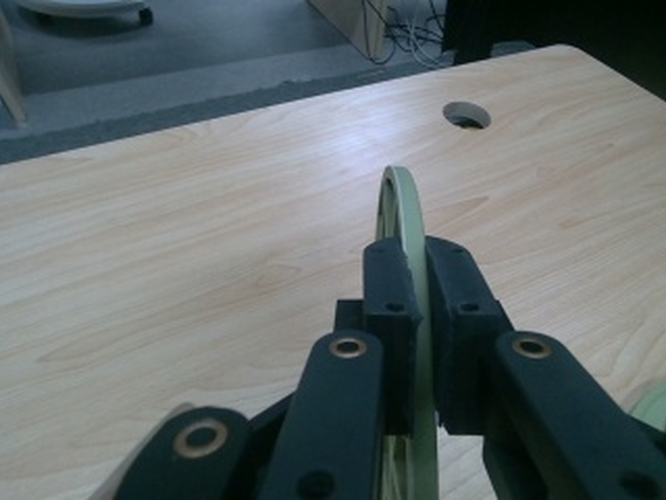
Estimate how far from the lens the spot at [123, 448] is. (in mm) Approximately 234 millimeters.
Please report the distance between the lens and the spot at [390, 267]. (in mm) Approximately 95 millimeters.
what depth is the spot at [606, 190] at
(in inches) It's roughly 15.1 inches from the lens.
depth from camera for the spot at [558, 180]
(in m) I'd estimate 0.389 meters.
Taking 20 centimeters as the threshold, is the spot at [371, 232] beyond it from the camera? Yep.
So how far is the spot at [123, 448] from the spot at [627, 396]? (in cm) roughly 28.6 centimeters
